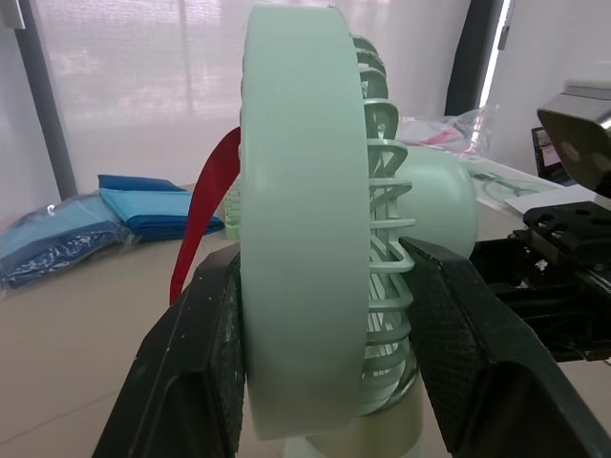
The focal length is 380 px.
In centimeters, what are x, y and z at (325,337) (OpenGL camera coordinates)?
(0.4, -2.1, -7.1)

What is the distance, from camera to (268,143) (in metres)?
0.073

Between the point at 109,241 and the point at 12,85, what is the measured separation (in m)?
0.343

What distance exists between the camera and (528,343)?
6.1cm

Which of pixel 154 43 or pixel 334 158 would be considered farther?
pixel 154 43

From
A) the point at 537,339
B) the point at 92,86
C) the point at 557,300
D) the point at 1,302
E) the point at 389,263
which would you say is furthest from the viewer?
the point at 92,86

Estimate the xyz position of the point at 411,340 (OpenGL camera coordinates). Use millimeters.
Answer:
(25, -27, -89)

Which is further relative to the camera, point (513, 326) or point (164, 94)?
point (164, 94)

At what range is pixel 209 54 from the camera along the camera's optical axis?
0.715 metres

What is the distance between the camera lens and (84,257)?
15.70 inches

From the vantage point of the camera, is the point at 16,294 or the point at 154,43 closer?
the point at 16,294

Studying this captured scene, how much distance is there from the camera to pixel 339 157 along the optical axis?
73 mm

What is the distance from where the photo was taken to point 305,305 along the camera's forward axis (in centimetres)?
7.0

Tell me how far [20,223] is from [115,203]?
0.351 feet

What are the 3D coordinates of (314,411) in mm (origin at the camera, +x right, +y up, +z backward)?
(2, -40, -80)

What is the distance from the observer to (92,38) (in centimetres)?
58.8

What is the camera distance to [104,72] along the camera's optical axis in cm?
61.7

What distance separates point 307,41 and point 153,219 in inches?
15.35

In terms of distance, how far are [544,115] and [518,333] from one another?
12.5 cm

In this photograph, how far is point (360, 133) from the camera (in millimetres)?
75

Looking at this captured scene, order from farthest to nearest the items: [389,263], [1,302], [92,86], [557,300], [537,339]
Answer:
1. [92,86]
2. [1,302]
3. [557,300]
4. [389,263]
5. [537,339]

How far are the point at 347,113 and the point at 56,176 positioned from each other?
0.676 m
